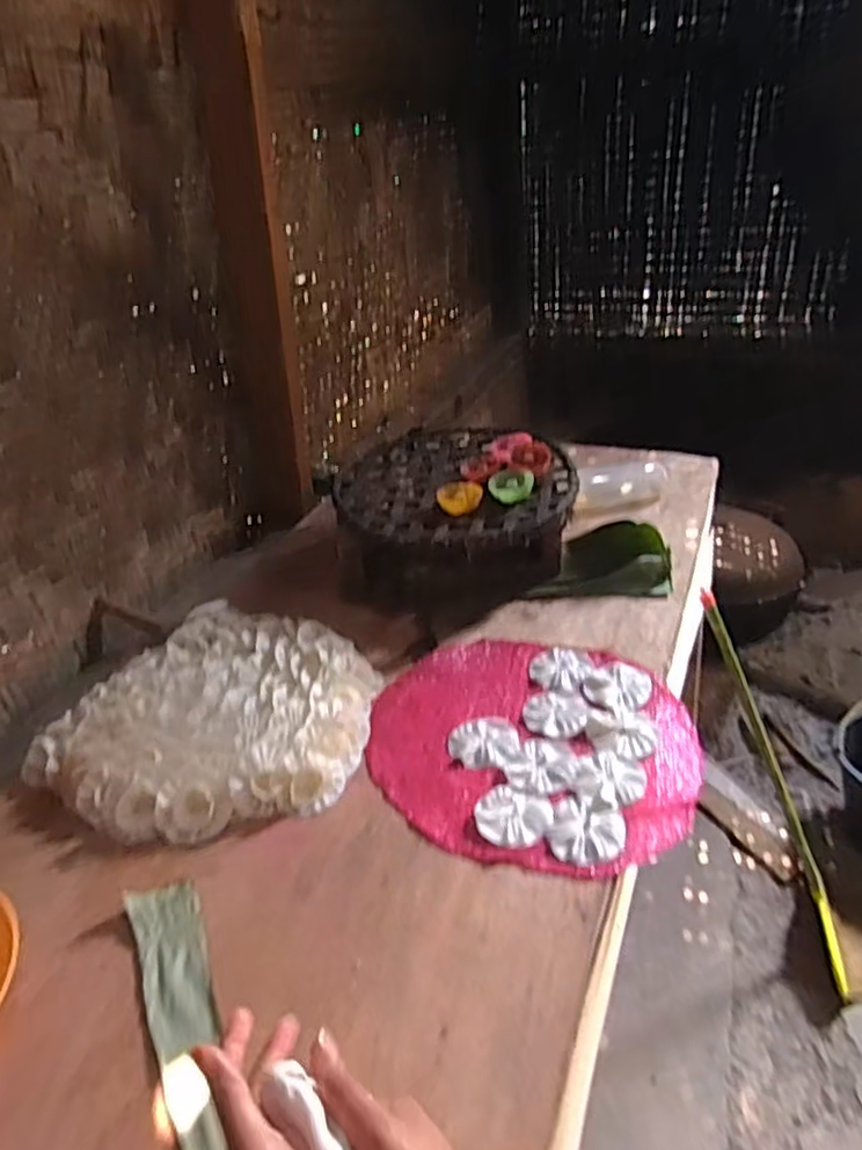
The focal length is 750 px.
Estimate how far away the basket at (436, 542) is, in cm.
114.3
